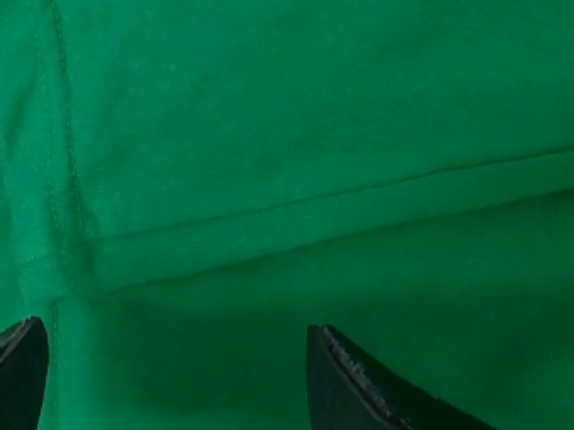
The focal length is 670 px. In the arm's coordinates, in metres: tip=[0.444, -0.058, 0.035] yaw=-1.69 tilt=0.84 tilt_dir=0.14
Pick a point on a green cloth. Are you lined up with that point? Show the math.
Green cloth: at (372, 99)
Spot straight below the gripper: (203, 317)
Error right in the picture ~ 0.041 m
Error up in the picture ~ 0.054 m
Picture right, in the arm's axes = (cos(yaw), sin(yaw)) = (cos(-1.69), sin(-1.69)) = (-0.119, -0.993)
Picture up, in the arm's axes = (-sin(yaw), cos(yaw)) = (0.993, -0.119)
Move = error right * picture right + error up * picture up = 0.041 * (-0.119, -0.993) + 0.054 * (0.993, -0.119) = (0.049, -0.047) m
Target = tip + move = (0.444, -0.058) + (0.049, -0.047) = (0.493, -0.105) m
Distance to move = sqrt(0.049**2 + (-0.047)**2) = 0.068 m
Lined up (within 0.02 m)? 0.068 >= 0.02, so no
